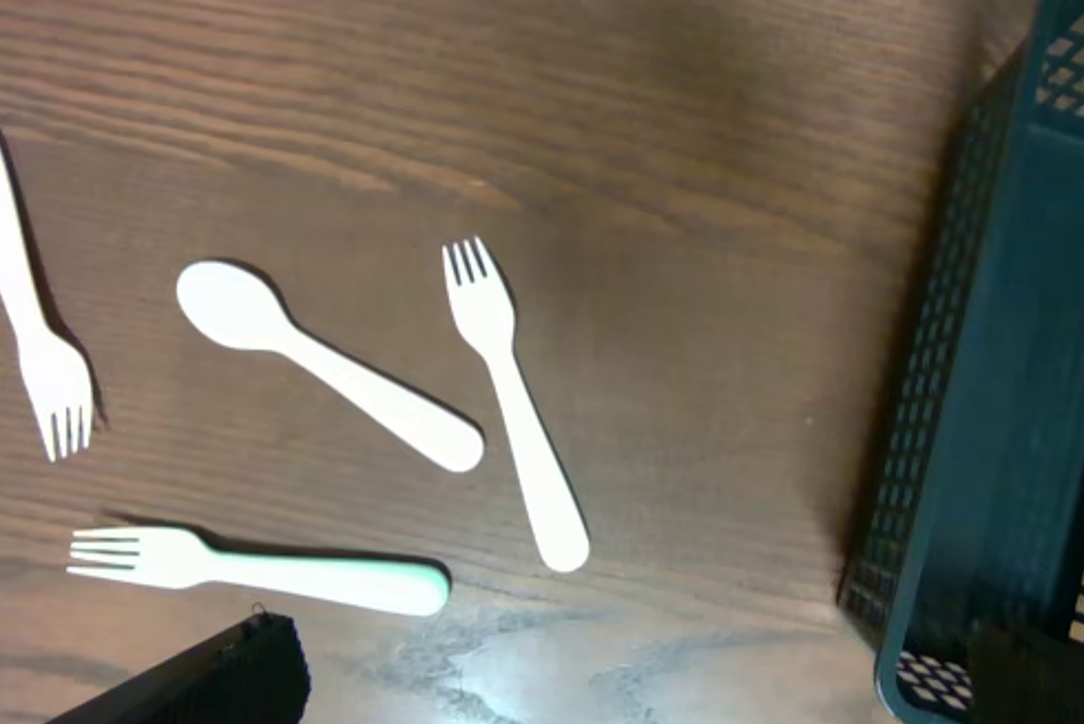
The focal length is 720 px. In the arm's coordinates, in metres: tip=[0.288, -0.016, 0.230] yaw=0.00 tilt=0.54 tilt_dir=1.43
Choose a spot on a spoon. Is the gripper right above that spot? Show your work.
Spoon: at (233, 308)
Where the gripper would land: (583, 511)
Offset right in the picture ~ -0.162 m
Offset up in the picture ~ 0.091 m
Picture right, in the arm's axes = (cos(yaw), sin(yaw)) = (cos(0.00), sin(0.00)) = (1.000, 0.000)
Picture up, in the arm's axes = (-sin(yaw), cos(yaw)) = (0.000, 1.000)
Move = offset right * picture right + offset up * picture up = -0.162 * (1.000, 0.000) + 0.091 * (0.000, 1.000) = (-0.162, 0.091) m
Goal = tip + move = (0.288, -0.016) + (-0.162, 0.091) = (0.126, 0.075) m
Length of the move = sqrt((-0.162)**2 + 0.091**2) = 0.186 m
Lined up (within 0.02 m)? 0.186 >= 0.02, so no
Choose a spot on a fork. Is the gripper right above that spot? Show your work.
Fork: at (51, 362)
Where the gripper would land: (583, 511)
Offset right in the picture ~ -0.241 m
Offset up in the picture ~ 0.065 m
Picture right, in the arm's axes = (cos(yaw), sin(yaw)) = (cos(0.00), sin(0.00)) = (1.000, 0.000)
Picture up, in the arm's axes = (-sin(yaw), cos(yaw)) = (0.000, 1.000)
Move = offset right * picture right + offset up * picture up = -0.241 * (1.000, 0.000) + 0.065 * (0.000, 1.000) = (-0.241, 0.065) m
Goal = tip + move = (0.288, -0.016) + (-0.241, 0.065) = (0.047, 0.049) m
Length of the move = sqrt((-0.241)**2 + 0.065**2) = 0.250 m
Lined up (within 0.02 m)? 0.250 >= 0.02, so no
